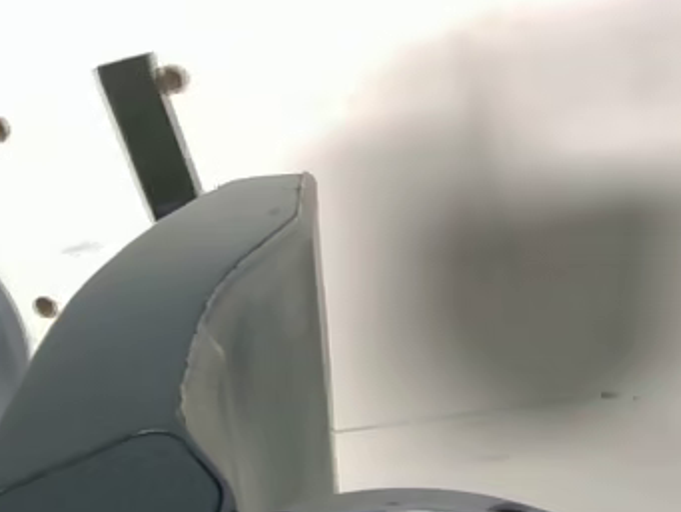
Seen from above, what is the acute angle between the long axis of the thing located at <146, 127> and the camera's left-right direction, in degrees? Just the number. 76
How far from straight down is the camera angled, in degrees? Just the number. 26
